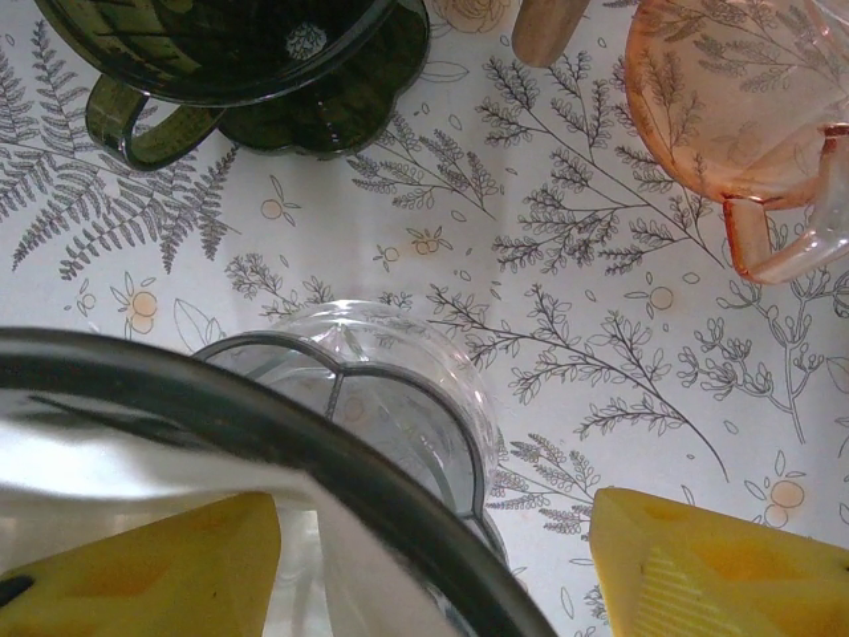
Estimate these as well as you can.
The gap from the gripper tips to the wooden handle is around 14.9 centimetres.
